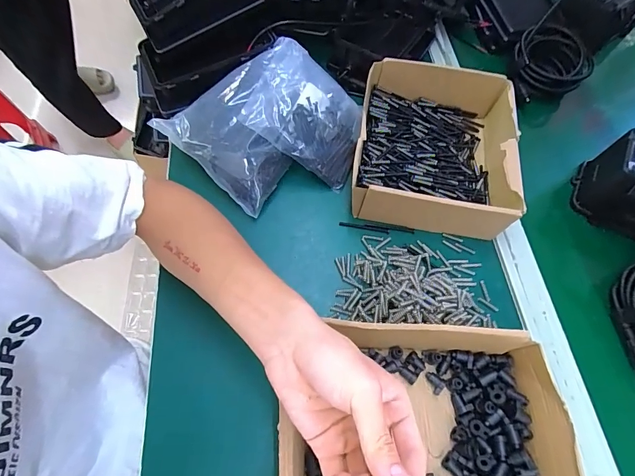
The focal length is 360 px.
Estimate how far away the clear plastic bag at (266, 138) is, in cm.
45.9
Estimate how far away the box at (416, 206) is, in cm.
46.6
